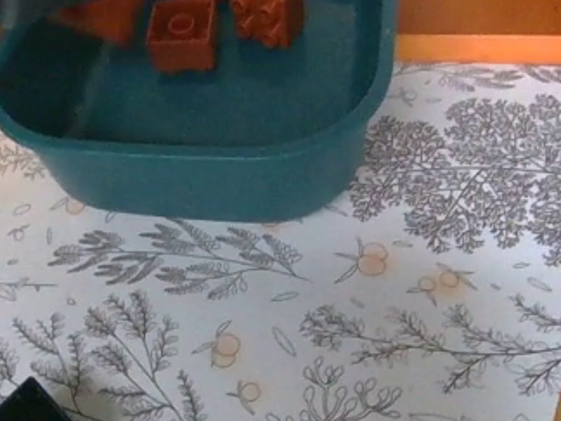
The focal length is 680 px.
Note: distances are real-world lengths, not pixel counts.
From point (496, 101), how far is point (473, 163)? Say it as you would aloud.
four centimetres

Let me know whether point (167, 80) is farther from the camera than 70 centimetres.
nope

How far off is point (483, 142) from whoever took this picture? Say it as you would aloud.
thirty-one centimetres

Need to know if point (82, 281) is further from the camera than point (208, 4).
nope

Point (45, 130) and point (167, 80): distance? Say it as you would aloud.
seven centimetres

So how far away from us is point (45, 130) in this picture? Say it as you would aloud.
thirty centimetres

